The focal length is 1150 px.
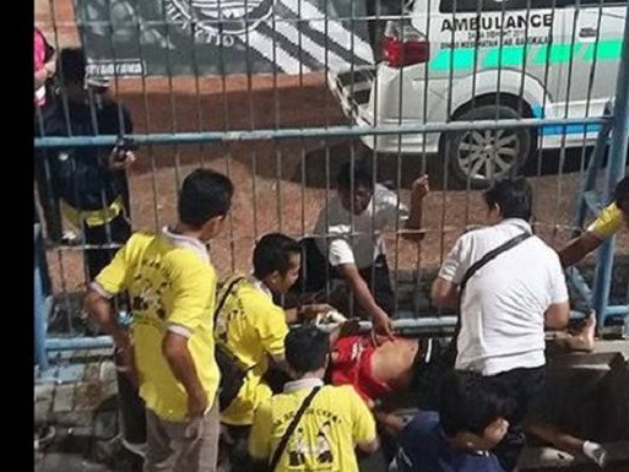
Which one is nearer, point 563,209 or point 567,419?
point 567,419

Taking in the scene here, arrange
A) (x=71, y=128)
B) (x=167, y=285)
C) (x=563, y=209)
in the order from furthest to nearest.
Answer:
(x=563, y=209) → (x=71, y=128) → (x=167, y=285)

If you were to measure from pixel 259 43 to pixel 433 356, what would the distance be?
8.50ft

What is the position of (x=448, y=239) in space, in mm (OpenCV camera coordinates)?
(557, 15, 4772)

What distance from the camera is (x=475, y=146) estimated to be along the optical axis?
4.56m

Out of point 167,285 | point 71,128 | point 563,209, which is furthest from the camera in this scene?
point 563,209

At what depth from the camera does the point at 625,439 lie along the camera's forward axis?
414 cm

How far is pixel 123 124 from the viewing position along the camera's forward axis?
13.6ft

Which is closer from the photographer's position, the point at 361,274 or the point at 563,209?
the point at 361,274

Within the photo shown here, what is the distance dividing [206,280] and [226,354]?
31 cm

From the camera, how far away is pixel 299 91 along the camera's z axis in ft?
18.9

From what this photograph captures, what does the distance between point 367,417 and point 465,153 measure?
5.61 ft

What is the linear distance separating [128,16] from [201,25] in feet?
6.89

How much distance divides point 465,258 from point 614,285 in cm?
123

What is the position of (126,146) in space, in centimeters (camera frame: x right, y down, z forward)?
(-65, -31, 401)

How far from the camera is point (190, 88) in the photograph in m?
7.00

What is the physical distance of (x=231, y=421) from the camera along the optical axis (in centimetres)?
367

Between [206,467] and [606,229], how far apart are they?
160cm

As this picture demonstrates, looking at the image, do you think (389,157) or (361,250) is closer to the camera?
(361,250)

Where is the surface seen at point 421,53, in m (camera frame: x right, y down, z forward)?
(0.51, -0.87, 5.44)

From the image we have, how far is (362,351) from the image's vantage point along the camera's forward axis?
13.0ft

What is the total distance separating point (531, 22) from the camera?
17.5ft

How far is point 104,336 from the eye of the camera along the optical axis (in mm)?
4359
